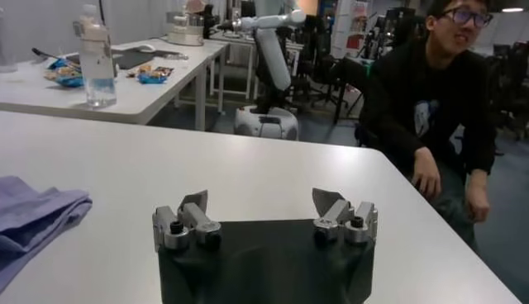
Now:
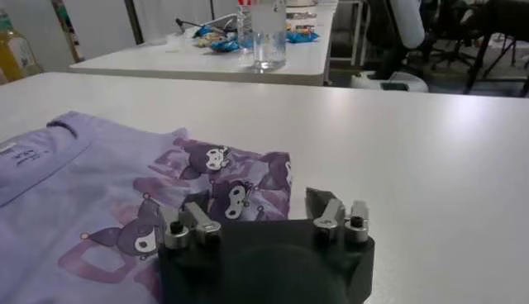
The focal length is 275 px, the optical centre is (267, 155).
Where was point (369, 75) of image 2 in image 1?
[251, 109]
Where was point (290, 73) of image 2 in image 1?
[112, 112]
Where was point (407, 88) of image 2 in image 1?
[279, 122]
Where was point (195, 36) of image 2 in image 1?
[49, 68]
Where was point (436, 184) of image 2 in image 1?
[142, 189]
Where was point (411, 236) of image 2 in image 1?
[96, 216]
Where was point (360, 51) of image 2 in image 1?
[253, 87]
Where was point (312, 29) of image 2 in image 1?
[170, 71]
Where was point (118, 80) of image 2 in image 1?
out of view
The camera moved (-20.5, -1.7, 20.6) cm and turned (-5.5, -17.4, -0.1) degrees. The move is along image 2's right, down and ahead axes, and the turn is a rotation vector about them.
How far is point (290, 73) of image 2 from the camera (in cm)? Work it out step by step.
In image 1: (112, 112)
Lens distortion: small
Without the rotation = (112, 112) rotated by (5.5, 17.4, 0.1) degrees = (207, 90)
Shift in x = 207 − 290 = -83 px
Pixels from centre = 207 − 267 = -60 px
Depth = (focal length × move right − pixels from centre × move ahead) ÷ shift = (275 × (-20.5) − (-60) × 20.6) ÷ (-83) = (-5637.5 − (-1236)) ÷ (-83) = -4401.5 ÷ (-83) = 53.0 cm
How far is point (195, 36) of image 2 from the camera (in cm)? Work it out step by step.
In image 1: (49, 68)
Lens distortion: small
Without the rotation = (49, 68) rotated by (5.5, 17.4, 0.1) degrees = (157, 55)
Shift in x = 157 − 195 = -38 px
Pixels from centre = 157 − 267 = -110 px
Depth = (focal length × move right − pixels from centre × move ahead) ÷ shift = (275 × (-20.5) − (-110) × 20.6) ÷ (-38) = (-5637.5 − (-2266)) ÷ (-38) = -3371.5 ÷ (-38) = 88.7 cm
